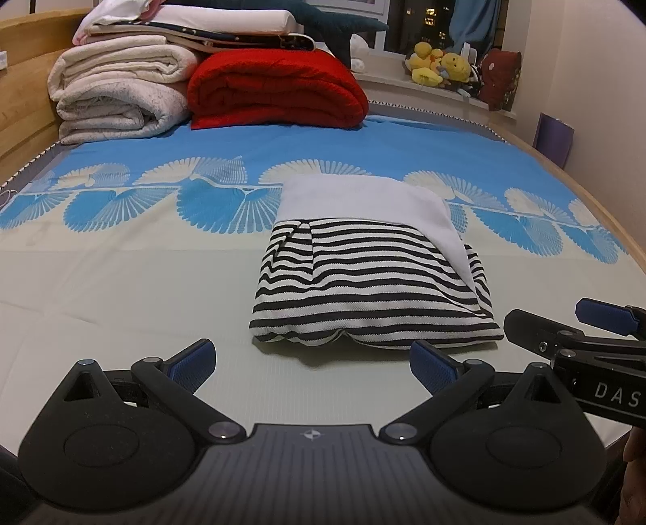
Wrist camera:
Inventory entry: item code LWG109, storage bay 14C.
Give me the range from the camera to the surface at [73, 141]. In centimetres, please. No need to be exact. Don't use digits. Seventy-six centimetres
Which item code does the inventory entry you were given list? The item code listed is LWG109.
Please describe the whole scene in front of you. You are looking across a bed covered with a blue and cream sheet that has a fan-shaped pattern. A folded black-and-white striped piece of fabric lies in the middle, and folded bedding, including a bright red piece, is stacked at the back left. Yellow plush toys sit on the windowsill behind the bed, and black gripper parts fill the foreground.
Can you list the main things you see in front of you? Bed, folded striped fabric, stacked bedding, plush toys, gripper jaws.
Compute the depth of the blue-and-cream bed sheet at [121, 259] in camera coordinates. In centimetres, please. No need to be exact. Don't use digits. Thirty-eight centimetres
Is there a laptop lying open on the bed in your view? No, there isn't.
